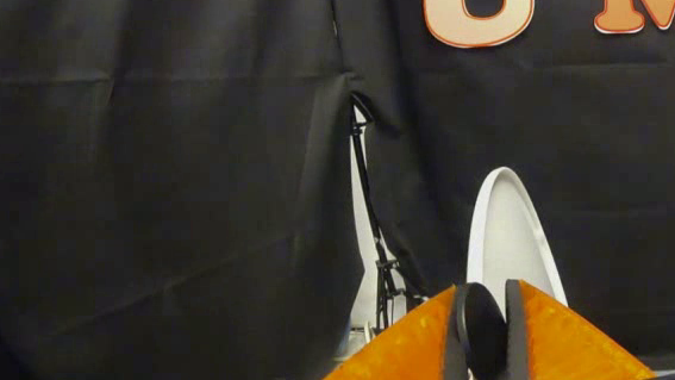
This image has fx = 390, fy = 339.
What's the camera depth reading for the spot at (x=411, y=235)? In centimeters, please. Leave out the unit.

126.5

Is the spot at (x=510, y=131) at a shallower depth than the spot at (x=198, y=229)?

No

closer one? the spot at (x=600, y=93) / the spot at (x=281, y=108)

spot at (x=600, y=93)

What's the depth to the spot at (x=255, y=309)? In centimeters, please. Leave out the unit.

86.7

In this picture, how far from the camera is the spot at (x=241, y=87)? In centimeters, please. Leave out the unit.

85.1

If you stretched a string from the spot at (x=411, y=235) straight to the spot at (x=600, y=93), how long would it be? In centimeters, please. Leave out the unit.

77.6

